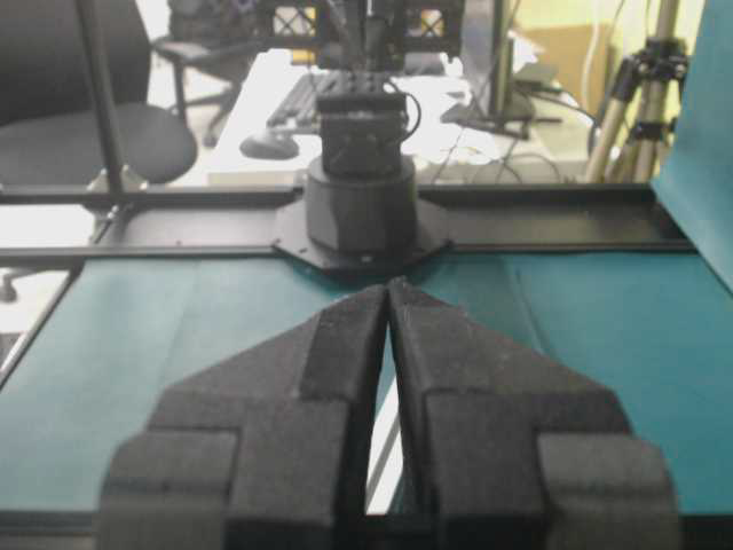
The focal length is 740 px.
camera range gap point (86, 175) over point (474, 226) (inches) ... 17.1
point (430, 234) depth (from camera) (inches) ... 32.6
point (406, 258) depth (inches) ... 30.7
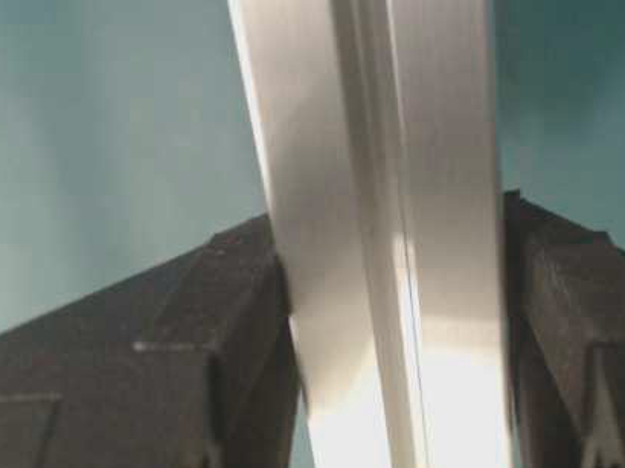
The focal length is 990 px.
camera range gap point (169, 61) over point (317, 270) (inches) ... 6.0
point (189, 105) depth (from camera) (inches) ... 11.1
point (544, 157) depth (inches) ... 11.2
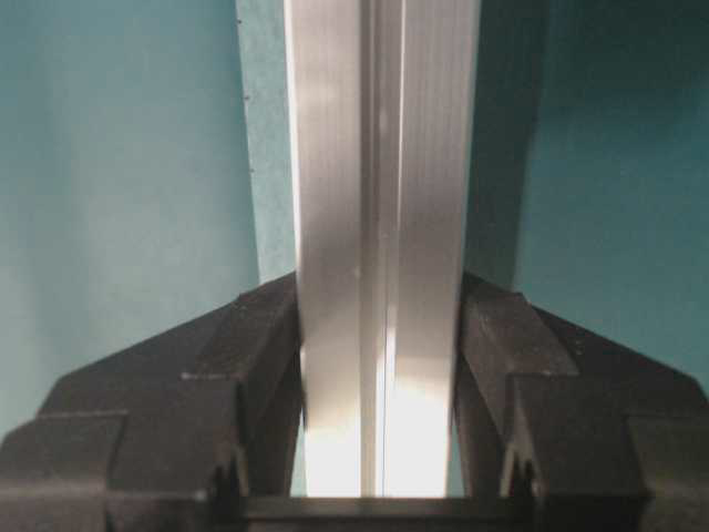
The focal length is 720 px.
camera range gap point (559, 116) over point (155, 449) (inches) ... 4.4
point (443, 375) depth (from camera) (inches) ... 5.0
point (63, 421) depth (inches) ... 3.2
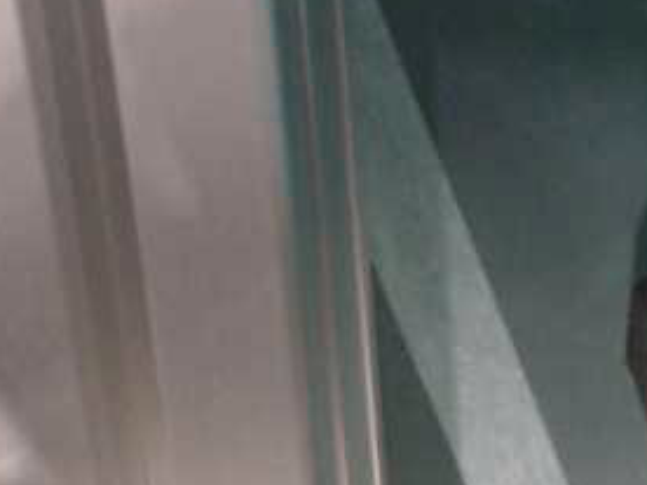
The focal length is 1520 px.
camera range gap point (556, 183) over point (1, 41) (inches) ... 2.4
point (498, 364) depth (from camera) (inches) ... 7.0
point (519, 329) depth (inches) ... 6.9
